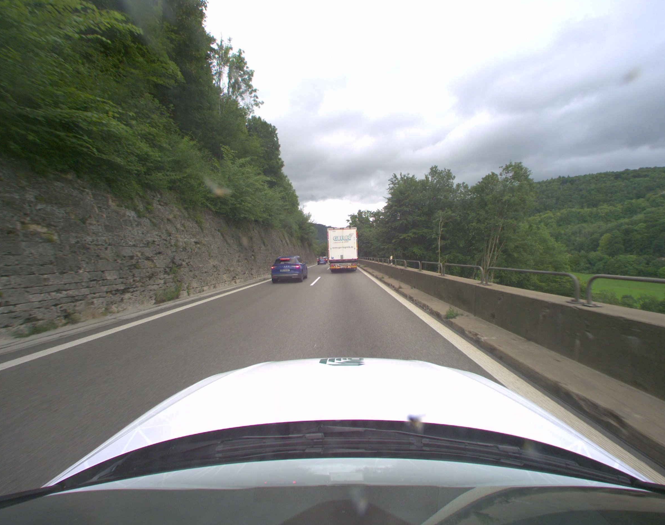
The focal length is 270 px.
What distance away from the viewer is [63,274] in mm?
6697

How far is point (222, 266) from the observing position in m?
15.2

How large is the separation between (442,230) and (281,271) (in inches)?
1535

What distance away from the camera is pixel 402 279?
13468mm

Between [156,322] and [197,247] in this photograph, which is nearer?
[156,322]

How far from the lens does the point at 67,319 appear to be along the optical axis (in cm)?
644

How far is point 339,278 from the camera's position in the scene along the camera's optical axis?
17964 millimetres

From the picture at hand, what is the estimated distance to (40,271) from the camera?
6162 mm

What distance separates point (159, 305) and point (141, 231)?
2.74 m

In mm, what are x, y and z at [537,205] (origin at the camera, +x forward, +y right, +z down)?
(37469, 29085, -7940)

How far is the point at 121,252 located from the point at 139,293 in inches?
52.8

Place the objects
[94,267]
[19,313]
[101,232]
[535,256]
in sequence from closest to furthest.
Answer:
1. [19,313]
2. [94,267]
3. [101,232]
4. [535,256]

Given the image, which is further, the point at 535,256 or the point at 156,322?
the point at 535,256

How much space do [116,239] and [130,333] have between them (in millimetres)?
4244

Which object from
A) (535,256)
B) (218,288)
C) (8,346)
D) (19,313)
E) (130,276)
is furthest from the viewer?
(535,256)

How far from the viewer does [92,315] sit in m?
6.99

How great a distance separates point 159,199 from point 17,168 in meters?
4.89

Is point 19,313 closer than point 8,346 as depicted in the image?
No

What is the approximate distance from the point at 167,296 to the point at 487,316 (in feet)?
32.9

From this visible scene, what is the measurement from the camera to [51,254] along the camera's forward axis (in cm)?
650

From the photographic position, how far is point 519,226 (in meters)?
45.1

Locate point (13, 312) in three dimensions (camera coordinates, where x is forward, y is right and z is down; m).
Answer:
(5.48, -6.23, 0.95)

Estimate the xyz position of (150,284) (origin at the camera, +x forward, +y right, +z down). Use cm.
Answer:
(938, -617, 74)
